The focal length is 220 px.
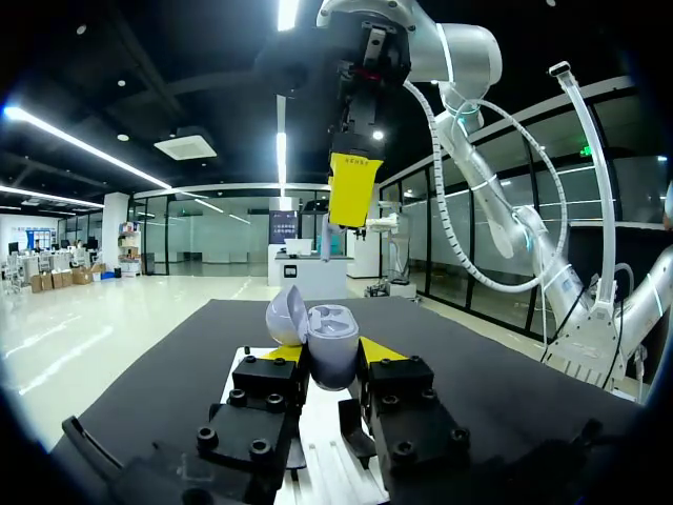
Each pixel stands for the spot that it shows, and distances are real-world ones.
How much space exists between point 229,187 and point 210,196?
539 mm

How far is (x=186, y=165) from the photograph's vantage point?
324.2 centimetres

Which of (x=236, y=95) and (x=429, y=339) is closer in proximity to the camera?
(x=429, y=339)

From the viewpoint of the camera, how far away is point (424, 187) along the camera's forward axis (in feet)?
11.739

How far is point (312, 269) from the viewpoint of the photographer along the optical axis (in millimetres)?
2527

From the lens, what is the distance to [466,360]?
0.304 m

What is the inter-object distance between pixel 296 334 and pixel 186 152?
364.2cm

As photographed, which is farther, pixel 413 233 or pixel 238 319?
pixel 413 233

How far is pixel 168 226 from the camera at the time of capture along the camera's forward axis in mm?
3992

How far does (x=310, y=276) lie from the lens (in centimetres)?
252.1

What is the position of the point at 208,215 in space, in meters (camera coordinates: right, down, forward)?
(-2.928, -0.915, 4.270)

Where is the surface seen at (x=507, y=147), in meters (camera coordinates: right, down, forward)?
(1.987, -1.286, 1.833)

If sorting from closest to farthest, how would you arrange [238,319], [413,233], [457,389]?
[457,389] < [238,319] < [413,233]

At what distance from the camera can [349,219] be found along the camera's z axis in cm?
12.2

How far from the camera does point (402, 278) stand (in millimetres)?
3201

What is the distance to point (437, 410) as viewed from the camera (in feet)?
0.203

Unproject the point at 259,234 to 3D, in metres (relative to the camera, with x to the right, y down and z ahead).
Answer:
(-1.737, -0.475, 4.537)

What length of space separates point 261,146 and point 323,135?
1.044 m

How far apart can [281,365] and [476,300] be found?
3.038 m

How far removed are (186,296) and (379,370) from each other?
3.657 metres

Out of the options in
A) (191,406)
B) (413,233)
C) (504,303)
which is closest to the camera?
(191,406)

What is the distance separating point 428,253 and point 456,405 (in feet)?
11.758
